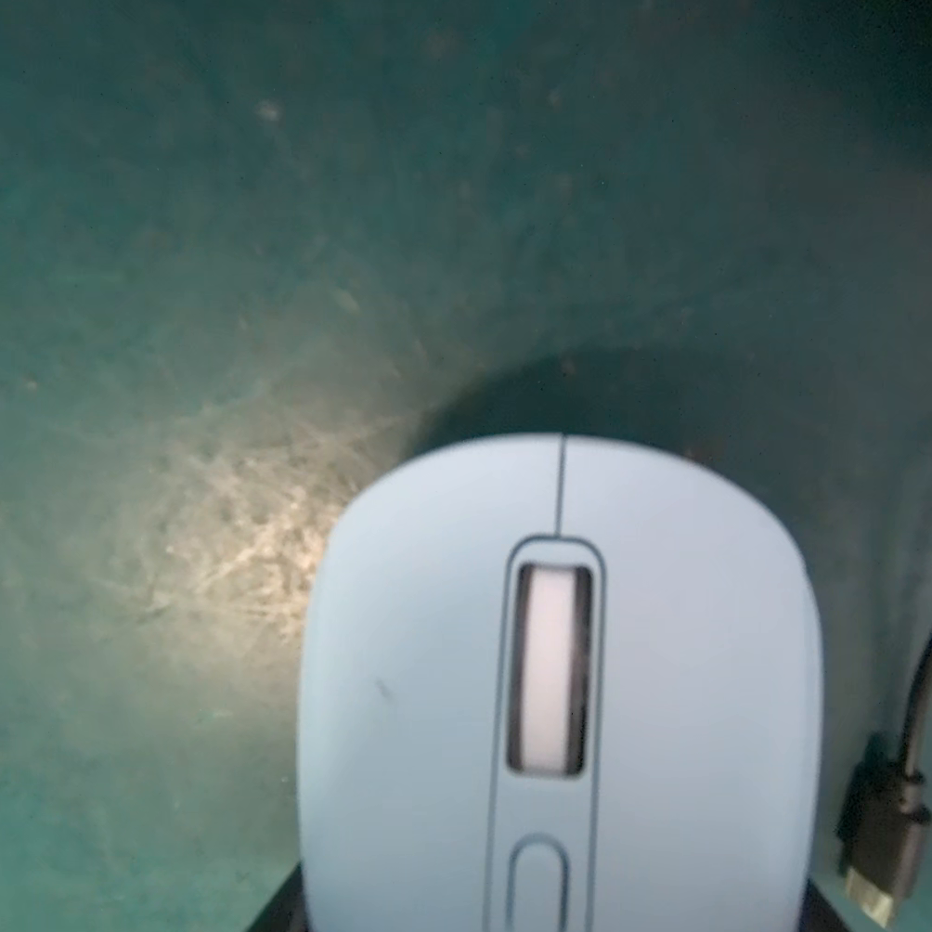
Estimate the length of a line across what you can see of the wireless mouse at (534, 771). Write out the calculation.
Real span ≈ 5.8 cm
Opposite edges: (299, 771), (817, 771)
Apparent span = 817 − 299 = 518 px
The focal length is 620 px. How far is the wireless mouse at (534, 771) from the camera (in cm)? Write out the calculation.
Depth = focal length × real span / apparent span = 620 × 5.8 / 518 = 6.9 cm
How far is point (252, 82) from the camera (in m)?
0.074
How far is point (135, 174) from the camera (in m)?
0.077
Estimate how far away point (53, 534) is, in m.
0.092
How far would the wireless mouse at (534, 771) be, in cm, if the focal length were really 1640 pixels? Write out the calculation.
Depth = focal length × real span / apparent span = 1640 × 5.8 / 518 = 18.4 cm
